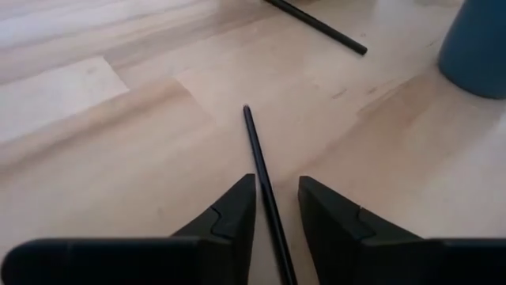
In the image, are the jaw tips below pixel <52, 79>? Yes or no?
yes
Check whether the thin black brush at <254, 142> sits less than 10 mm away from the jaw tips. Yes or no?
no
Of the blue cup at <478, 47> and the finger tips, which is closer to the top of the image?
the blue cup at <478, 47>
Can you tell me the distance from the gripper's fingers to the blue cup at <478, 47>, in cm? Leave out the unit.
14.2
